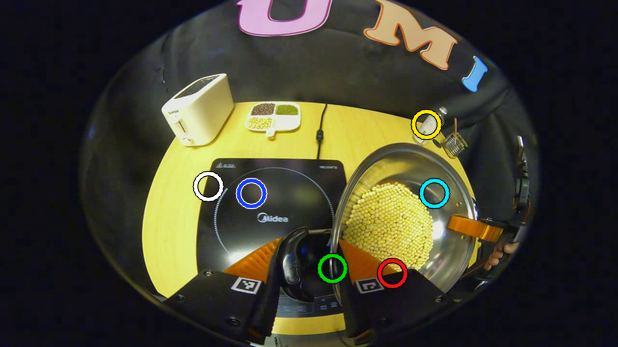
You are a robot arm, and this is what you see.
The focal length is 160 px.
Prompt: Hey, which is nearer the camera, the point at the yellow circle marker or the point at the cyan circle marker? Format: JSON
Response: {"result": "point at the cyan circle marker"}

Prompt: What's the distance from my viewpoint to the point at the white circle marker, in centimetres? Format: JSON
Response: {"result_cm": 24.8}

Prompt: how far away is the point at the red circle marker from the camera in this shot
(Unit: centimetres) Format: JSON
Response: {"result_cm": 6.5}

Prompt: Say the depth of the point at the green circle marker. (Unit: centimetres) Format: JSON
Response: {"result_cm": 10.2}

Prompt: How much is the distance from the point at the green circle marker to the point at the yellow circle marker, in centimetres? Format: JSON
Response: {"result_cm": 53.9}

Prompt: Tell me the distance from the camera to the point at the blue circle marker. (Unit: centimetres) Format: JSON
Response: {"result_cm": 25.3}

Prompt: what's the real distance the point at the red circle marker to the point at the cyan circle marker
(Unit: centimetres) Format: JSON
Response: {"result_cm": 22.2}

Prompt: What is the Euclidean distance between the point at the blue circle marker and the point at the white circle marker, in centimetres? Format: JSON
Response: {"result_cm": 9.1}

